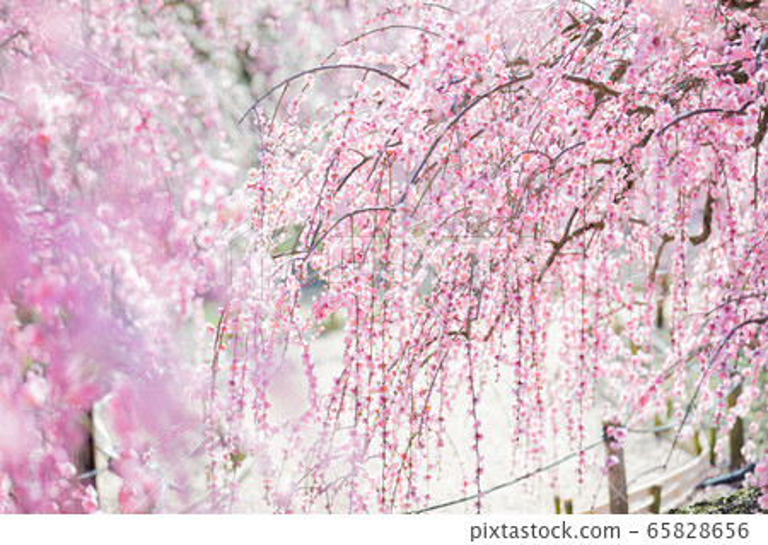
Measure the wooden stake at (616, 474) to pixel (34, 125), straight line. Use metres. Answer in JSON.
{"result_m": 3.14}
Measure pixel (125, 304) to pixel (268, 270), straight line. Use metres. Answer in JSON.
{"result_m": 0.52}
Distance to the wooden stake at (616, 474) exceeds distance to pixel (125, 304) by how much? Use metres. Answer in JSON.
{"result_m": 1.40}
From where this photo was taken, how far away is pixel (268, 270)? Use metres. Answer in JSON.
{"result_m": 3.23}
